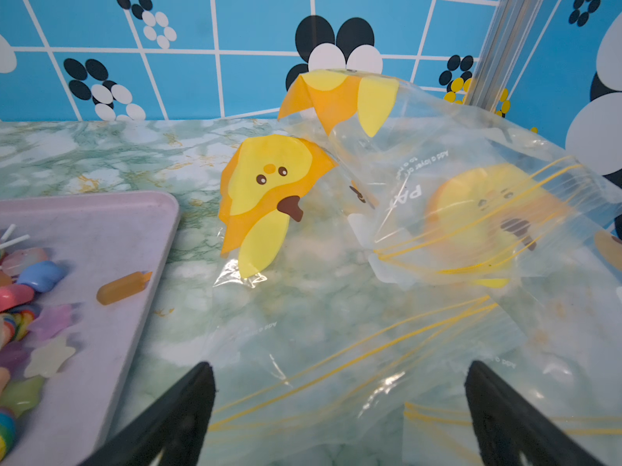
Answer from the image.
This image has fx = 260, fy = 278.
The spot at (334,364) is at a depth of 16.5 cm.
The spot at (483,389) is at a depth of 8.1 cm.
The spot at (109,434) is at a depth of 14.7 cm.
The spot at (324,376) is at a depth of 16.1 cm.
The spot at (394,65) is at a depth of 39.2 cm.
